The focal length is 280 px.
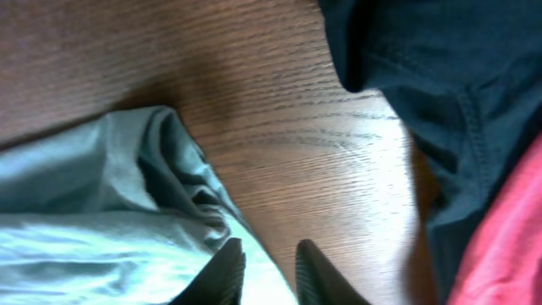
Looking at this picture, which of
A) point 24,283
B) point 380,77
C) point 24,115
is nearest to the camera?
point 380,77

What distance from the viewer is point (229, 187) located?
14.2cm

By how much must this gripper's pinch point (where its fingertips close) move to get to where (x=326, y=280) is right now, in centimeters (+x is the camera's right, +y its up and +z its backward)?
(1.4, 0.5, 3.1)

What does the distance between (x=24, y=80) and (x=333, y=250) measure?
0.581 ft

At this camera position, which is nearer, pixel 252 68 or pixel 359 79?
pixel 359 79

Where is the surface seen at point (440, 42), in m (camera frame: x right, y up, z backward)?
(0.043, 0.027, -0.068)

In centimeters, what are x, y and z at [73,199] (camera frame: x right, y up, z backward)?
(-9.2, -2.3, -12.9)

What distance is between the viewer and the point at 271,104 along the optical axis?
0.377 ft

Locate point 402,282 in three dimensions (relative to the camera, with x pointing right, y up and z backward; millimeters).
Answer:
(96, -93, -194)

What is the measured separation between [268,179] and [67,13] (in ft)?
0.34

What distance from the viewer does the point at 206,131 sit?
0.402 feet

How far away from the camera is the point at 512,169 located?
104 millimetres

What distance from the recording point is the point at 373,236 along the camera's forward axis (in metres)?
0.17

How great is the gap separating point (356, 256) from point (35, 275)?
199 mm

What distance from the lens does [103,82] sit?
0.359 ft

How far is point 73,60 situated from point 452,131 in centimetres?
14.6

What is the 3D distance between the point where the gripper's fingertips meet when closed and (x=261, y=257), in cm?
8.8

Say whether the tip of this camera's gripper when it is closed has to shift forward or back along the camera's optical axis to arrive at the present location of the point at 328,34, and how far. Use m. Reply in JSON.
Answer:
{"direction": "back", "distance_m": 0.022}

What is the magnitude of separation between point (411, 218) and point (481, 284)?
4.3cm

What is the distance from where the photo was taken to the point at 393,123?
0.12 meters

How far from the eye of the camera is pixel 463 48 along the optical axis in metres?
0.07

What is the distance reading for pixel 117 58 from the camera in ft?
0.34

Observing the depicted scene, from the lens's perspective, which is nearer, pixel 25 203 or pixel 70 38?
pixel 70 38

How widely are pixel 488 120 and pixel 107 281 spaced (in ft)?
0.70

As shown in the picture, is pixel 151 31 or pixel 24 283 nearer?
pixel 151 31

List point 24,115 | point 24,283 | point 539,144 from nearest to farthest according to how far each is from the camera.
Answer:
point 539,144 → point 24,115 → point 24,283

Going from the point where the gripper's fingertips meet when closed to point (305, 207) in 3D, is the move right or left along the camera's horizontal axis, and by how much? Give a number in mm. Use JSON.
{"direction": "right", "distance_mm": 20}
